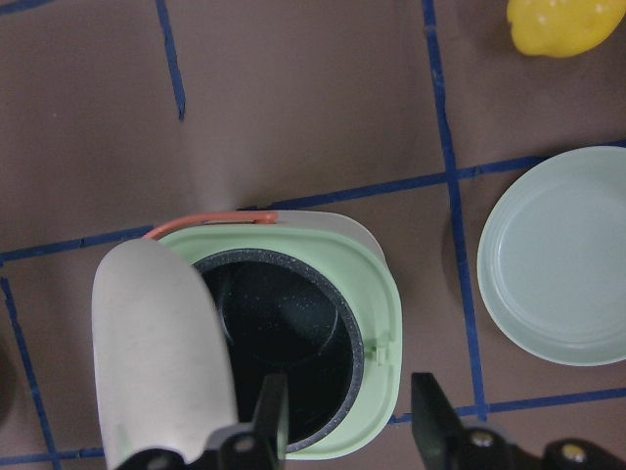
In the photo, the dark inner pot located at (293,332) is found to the left of the gripper.
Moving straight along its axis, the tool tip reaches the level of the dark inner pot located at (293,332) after 230 mm.
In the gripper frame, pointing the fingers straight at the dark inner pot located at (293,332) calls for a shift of 31 mm to the left and 48 mm down.
